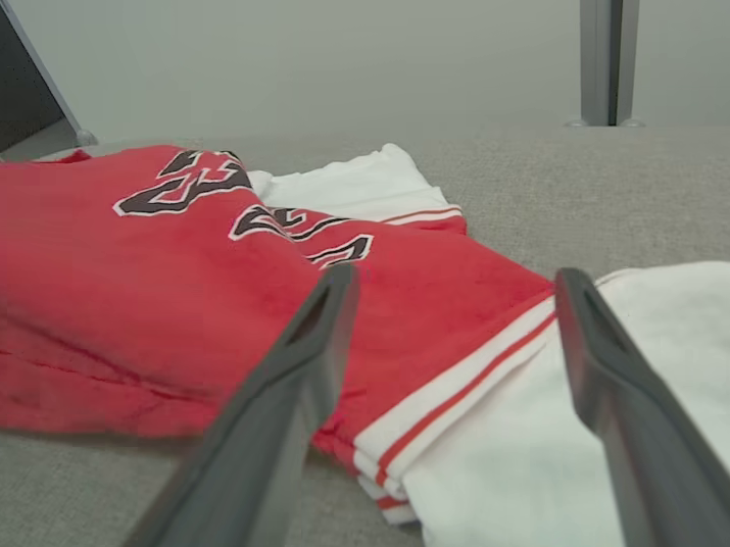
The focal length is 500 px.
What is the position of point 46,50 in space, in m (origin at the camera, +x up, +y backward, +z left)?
(0.402, -0.980, 0.565)

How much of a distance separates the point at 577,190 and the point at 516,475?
0.18m

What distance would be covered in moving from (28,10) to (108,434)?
1.00 metres

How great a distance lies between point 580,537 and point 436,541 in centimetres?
3.7

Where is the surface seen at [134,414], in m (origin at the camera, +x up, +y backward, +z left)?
(-0.052, -0.204, 0.083)

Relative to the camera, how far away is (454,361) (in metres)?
0.16

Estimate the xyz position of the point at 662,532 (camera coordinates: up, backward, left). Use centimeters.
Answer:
(-3.2, -5.5, -3.6)

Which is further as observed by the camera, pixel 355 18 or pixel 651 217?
pixel 355 18

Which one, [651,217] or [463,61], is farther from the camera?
[463,61]

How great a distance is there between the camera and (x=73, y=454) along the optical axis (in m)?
0.21

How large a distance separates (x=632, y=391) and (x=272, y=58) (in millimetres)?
799

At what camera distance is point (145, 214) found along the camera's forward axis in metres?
0.26

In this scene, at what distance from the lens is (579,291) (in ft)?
0.30

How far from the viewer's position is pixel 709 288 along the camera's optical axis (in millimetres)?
141

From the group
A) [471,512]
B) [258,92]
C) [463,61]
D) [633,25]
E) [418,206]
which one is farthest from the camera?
[258,92]

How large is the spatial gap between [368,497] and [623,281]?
109 mm

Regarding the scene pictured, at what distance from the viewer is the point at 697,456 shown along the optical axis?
6.0 centimetres

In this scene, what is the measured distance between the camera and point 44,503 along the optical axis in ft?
0.66

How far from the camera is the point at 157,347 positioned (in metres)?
0.19

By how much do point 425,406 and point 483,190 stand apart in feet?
0.58

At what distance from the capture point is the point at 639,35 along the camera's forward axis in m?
0.52

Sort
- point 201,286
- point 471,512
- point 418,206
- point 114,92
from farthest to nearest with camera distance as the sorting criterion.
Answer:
1. point 114,92
2. point 418,206
3. point 201,286
4. point 471,512

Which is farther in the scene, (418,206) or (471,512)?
(418,206)
